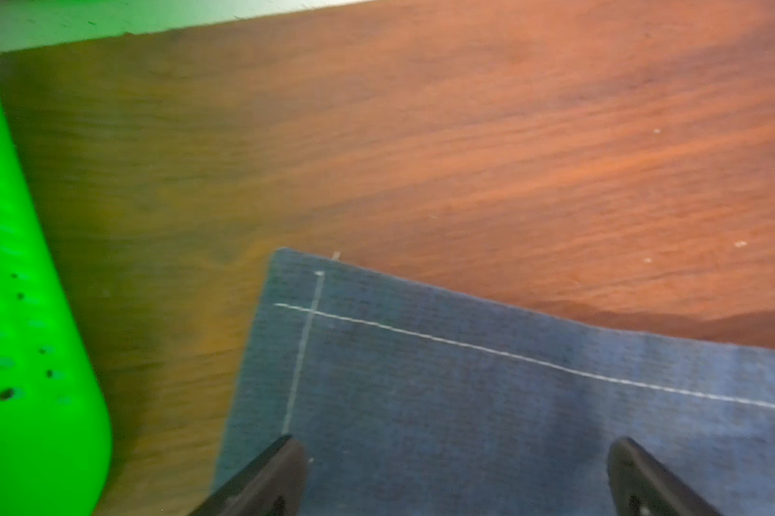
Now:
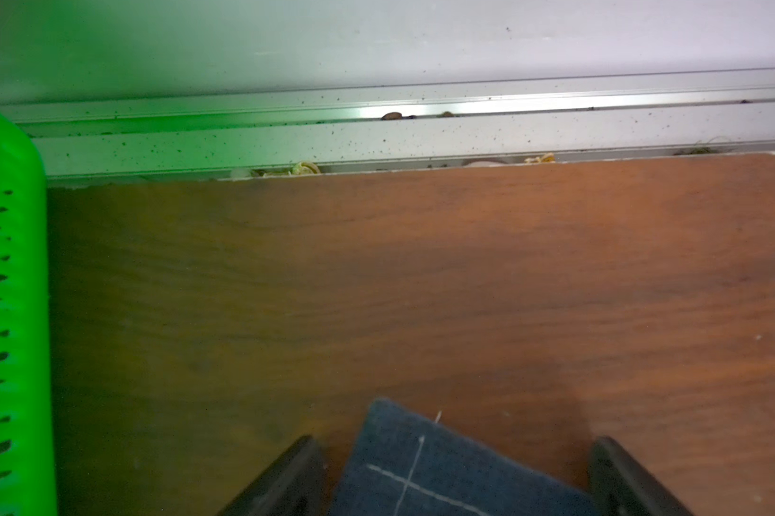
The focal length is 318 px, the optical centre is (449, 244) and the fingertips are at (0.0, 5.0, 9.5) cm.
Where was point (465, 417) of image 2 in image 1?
[397, 223]
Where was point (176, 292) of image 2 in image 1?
[116, 143]
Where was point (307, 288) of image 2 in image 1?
[239, 128]
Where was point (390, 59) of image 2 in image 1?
out of view
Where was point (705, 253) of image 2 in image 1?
[613, 61]
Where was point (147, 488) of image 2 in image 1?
[122, 310]
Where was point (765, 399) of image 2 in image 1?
[660, 182]
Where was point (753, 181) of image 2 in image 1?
out of view
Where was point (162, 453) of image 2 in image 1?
[128, 282]
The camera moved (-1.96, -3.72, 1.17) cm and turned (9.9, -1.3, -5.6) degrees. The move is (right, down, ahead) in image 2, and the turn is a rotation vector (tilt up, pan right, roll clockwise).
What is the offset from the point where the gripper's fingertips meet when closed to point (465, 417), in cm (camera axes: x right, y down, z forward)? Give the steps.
In image 1: (397, 223)
Lens distortion: small, but non-square pixels can throw off triangulation
Estimated depth ≈ 9.2 cm
Right of the camera ≈ 0.5 cm
Down from the camera ≈ 4.7 cm
Offset = (right, down, depth) - fingertips = (0.5, 4.7, 9.2) - (0.0, 5.0, 9.5) = (0.5, -0.3, -0.3) cm
Between the fingers? yes
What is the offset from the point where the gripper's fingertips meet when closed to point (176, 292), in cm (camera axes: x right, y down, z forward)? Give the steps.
In image 1: (116, 143)
Lens distortion: small
Corrected for the turn = (116, 143) rotated by (-9.9, 1.3, 5.6) degrees = (153, 173)
Parallax in y = 173 - 292 = -119 px
Pixels from centre = 173 - 244 = -71 px
Depth = (focal length × move down - pixels from centre × move ahead) / parallax = (318 × (-3.72) - (-71) × 1.17) / (-119) = (-1182.96 - (-83.07)) / (-119) = -1099.89 / (-119) = 9.2 cm
Right of the camera = (x - centre x) × depth / focal length = (176 - 449) × 9.2 / 318 = -7.9 cm
Down from the camera = (y - centre y) × depth / focal length = (292 - 244) × 9.2 / 318 = 1.4 cm
Offset = (right, down, depth) - fingertips = (-7.9, 1.4, 9.2) - (0.0, 5.0, 9.5) = (-7.9, -3.6, -0.3) cm
Between the fingers? no
